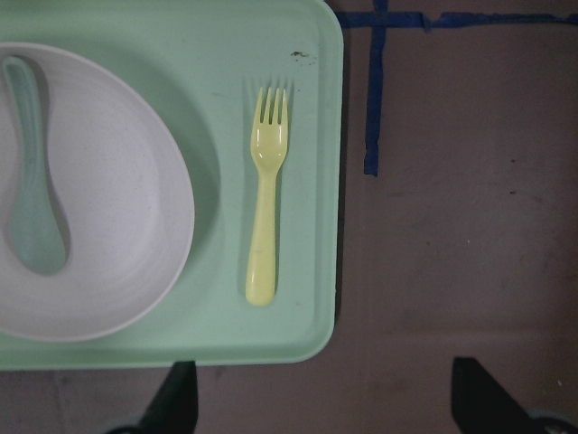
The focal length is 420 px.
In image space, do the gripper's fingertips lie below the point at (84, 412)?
No.
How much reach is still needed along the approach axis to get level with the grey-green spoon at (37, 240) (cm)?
About 14.4 cm.
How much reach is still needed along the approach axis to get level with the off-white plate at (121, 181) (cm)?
About 14.0 cm.
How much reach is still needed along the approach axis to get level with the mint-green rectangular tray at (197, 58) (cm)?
About 13.3 cm.
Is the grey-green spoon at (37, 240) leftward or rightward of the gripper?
For the grey-green spoon at (37, 240), it's left.
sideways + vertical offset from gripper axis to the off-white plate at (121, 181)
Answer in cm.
To line the gripper up with the off-white plate at (121, 181) in its own frame, it should move 13.0 cm left and 6.7 cm up.
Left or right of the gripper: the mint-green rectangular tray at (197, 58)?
Should be left.
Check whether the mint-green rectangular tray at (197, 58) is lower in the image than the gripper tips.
No.
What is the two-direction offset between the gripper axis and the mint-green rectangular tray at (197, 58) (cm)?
It's 7.4 cm left and 14.8 cm up in the gripper's frame.
